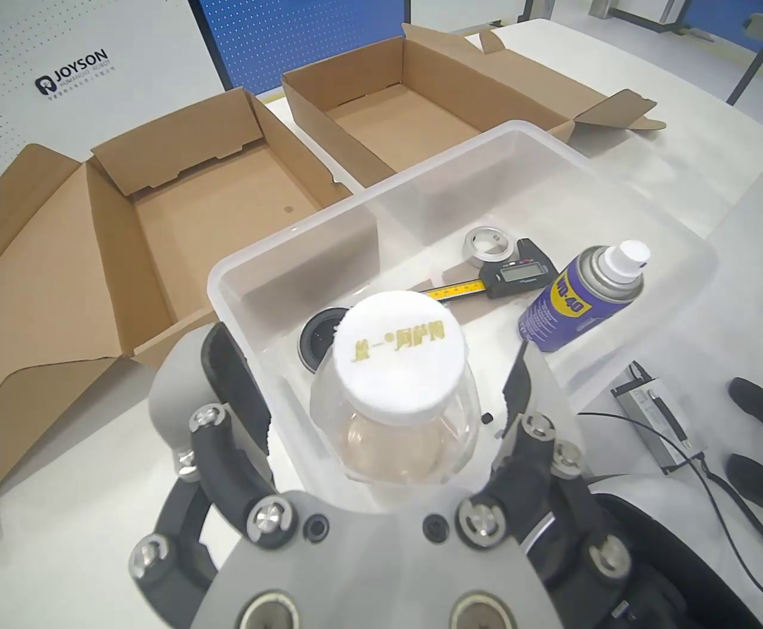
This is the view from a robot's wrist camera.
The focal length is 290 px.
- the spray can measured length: 111mm
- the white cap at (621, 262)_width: 26mm
